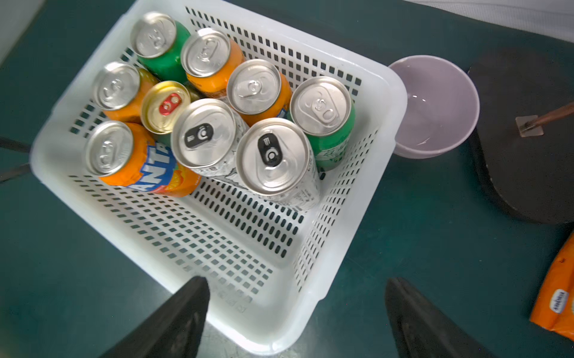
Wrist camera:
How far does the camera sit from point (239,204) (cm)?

~29.4 centimetres

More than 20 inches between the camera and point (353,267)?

no

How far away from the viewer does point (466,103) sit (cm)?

~23.2 centimetres

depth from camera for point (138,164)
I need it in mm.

~200 millimetres

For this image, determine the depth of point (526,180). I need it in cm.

~24.0 centimetres

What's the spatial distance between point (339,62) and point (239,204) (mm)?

~212 millimetres

